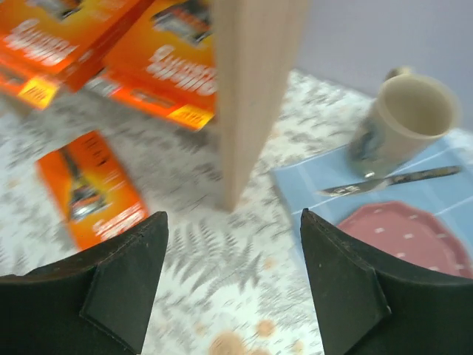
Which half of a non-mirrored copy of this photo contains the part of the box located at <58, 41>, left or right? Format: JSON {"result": "left"}
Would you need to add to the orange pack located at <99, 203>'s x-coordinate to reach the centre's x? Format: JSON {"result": "yes"}
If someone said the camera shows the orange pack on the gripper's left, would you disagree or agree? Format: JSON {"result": "agree"}
